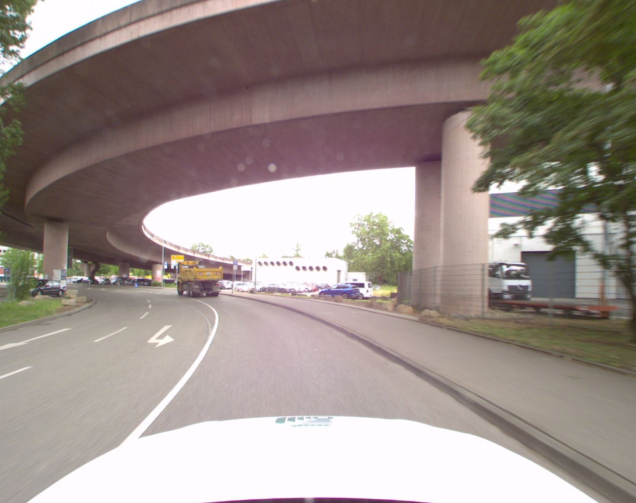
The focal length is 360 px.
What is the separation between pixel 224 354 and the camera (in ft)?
23.9

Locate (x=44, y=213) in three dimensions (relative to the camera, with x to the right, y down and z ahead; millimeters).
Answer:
(-25398, -3479, 32142)

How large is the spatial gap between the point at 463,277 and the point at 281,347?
410 inches

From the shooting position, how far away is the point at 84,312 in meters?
18.3

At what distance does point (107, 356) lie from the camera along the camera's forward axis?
7.13m

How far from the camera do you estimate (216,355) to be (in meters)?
7.17

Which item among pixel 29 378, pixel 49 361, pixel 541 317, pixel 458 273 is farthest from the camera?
pixel 458 273

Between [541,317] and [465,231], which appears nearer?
[541,317]

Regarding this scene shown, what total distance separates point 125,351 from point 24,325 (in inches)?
318

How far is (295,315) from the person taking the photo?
15.0 m

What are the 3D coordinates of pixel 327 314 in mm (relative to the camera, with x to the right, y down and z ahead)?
(348, 2483, 13982)

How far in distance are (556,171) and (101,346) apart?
10585 mm

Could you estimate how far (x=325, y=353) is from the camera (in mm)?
7268

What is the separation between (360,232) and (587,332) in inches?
2804

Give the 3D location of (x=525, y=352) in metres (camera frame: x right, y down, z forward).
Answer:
(3.89, 1.90, 6.77)

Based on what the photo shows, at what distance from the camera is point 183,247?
231ft

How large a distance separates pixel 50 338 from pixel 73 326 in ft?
9.79

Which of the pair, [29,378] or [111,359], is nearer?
[29,378]

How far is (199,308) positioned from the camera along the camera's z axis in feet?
64.4

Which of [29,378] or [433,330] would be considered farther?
[433,330]

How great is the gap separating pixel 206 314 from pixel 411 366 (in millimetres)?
11889

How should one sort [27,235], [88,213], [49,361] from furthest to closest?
[27,235] → [88,213] → [49,361]

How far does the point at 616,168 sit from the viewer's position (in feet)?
31.0
